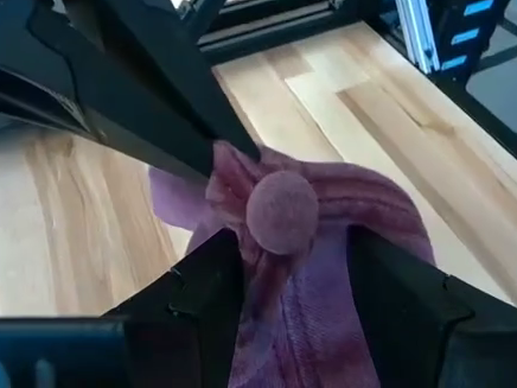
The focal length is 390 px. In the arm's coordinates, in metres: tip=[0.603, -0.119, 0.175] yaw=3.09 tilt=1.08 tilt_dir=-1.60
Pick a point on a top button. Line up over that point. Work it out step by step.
Top button: at (281, 203)
Spot straight below the gripper: (305, 245)
Error right in the picture ≈ -0.007 m
Error up in the picture ≈ -0.003 m
Picture right, in the arm's axes = (cos(yaw), sin(yaw)) = (cos(3.09), sin(3.09)) = (-0.999, 0.052)
Picture up, in the arm's axes = (-sin(yaw), cos(yaw)) = (-0.052, -0.999)
Move = error right · picture right + error up · picture up = -0.007 · (-0.999, 0.052) + (-0.003) · (-0.052, -0.999) = (0.007, 0.003) m
New position = tip + move = (0.603, -0.119) + (0.007, 0.003) = (0.610, -0.116) m
Length of the move = √(0.007² + 0.003²) = 0.008 m
Lined up before the move (within 0.02 m)? 0.008 < 0.02, so yes
